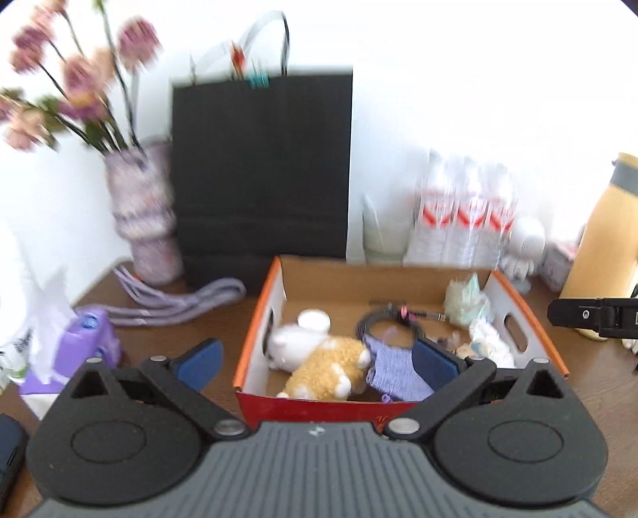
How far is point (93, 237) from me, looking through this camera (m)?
About 0.538 m
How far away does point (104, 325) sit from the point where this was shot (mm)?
About 288 mm
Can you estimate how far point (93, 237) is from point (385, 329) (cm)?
About 63.8 cm
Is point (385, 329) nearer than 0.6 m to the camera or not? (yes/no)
Yes
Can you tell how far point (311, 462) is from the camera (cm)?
About 4.8 cm
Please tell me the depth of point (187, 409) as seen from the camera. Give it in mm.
About 63 mm
